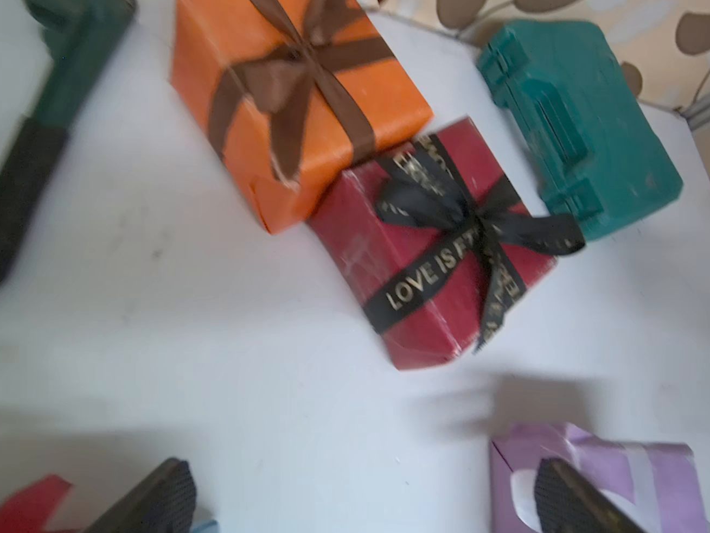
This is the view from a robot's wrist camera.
* **the black lettered bow near (x=471, y=217) z distance from camera:** 24.4 cm
* **closer to camera (the spot at pixel (x=564, y=355) vs the spot at pixel (x=307, y=169)):** the spot at pixel (x=307, y=169)
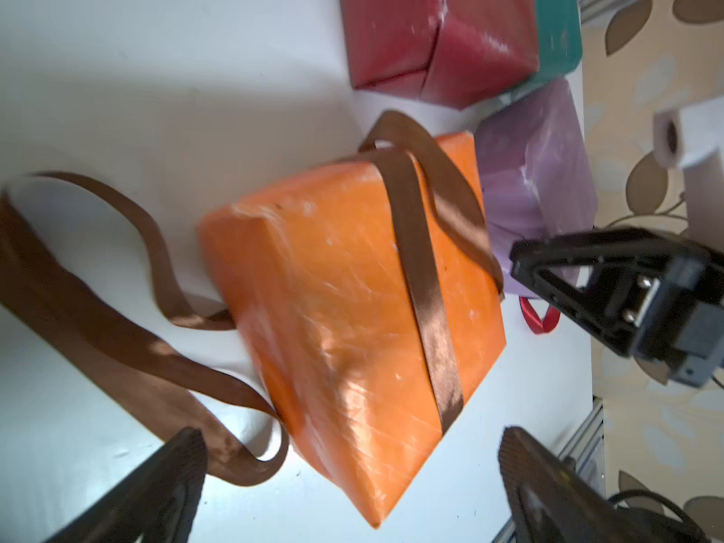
* **the spot at pixel (x=700, y=84) z distance from camera:** 52.0 cm
* **closer to camera (the spot at pixel (x=320, y=188) vs the spot at pixel (x=600, y=253)):** the spot at pixel (x=320, y=188)
